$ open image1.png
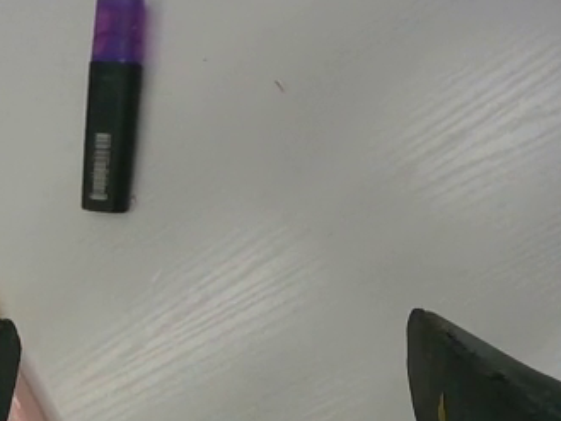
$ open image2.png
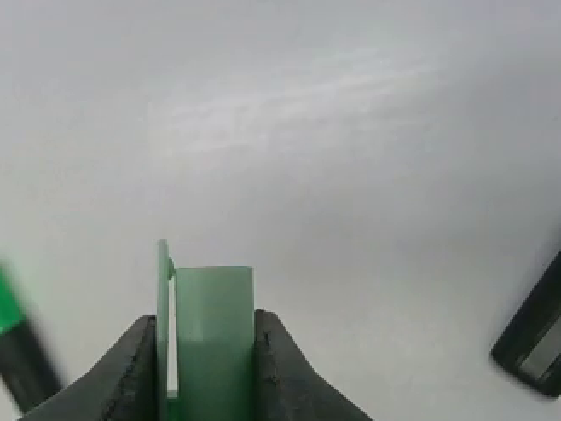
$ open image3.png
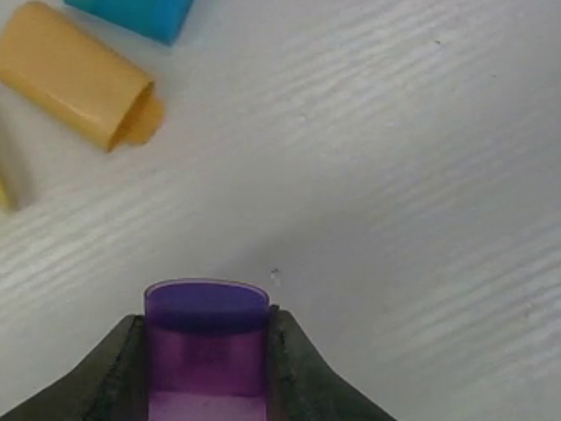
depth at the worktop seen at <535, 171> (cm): 18.6
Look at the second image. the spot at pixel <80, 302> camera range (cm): 29.5
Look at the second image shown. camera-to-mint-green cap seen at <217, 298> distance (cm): 12.5
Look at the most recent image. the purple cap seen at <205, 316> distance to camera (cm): 13.1
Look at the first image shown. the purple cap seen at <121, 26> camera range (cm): 31.9
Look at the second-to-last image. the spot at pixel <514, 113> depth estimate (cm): 20.6
